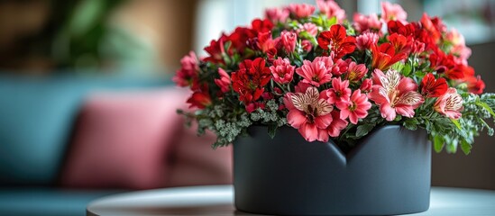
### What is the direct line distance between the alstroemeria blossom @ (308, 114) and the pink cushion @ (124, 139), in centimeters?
171.4 cm

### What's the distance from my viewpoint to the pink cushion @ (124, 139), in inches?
117.5 in

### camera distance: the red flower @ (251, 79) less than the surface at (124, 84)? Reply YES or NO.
YES

